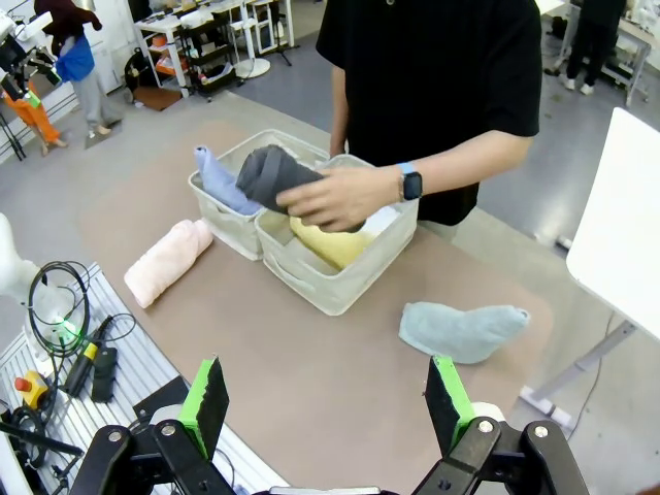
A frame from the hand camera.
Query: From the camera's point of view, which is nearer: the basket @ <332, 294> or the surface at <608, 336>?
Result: the basket @ <332, 294>
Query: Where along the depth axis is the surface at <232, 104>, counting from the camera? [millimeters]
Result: 2860 millimeters
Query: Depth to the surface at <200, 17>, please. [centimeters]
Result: 249.7 centimeters
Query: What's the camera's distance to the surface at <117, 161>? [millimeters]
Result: 2541 millimeters
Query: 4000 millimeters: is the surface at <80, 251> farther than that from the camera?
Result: no
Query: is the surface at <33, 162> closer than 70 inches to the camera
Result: no
